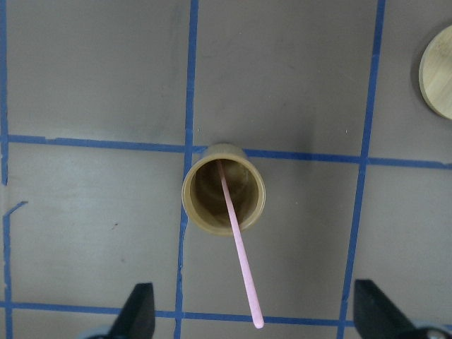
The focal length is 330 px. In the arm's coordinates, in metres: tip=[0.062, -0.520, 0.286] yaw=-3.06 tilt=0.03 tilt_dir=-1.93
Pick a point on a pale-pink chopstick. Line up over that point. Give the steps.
Pale-pink chopstick: at (253, 301)
Where the gripper would land: (234, 196)
Gap right in the picture: about 0.006 m
Gap up in the picture: about -0.044 m
Picture right, in the arm's axes = (cos(yaw), sin(yaw)) = (cos(-3.06), sin(-3.06)) = (-0.997, -0.082)
Picture up, in the arm's axes = (-sin(yaw), cos(yaw)) = (0.082, -0.997)
Move = gap right * picture right + gap up * picture up = 0.006 * (-0.997, -0.082) + (-0.044) * (0.082, -0.997) = (-0.010, 0.043) m
Goal = tip + move = (0.062, -0.520) + (-0.010, 0.043) = (0.052, -0.477) m
Length of the move = sqrt((-0.010)^2 + 0.043^2) = 0.044 m
Lined up already (within 0.02 m)? 0.044 >= 0.02, so no
